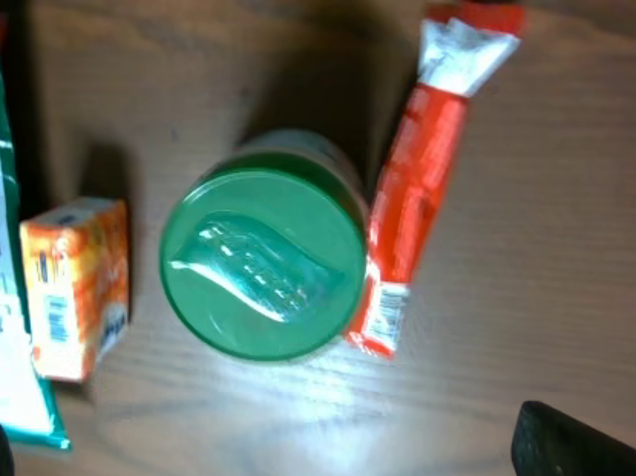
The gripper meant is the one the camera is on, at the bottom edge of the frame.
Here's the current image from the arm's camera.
the green-lidded jar in-plane end effector correction = 4mm right, then 14mm up
the small orange box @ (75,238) sideways distance from gripper = 73mm left
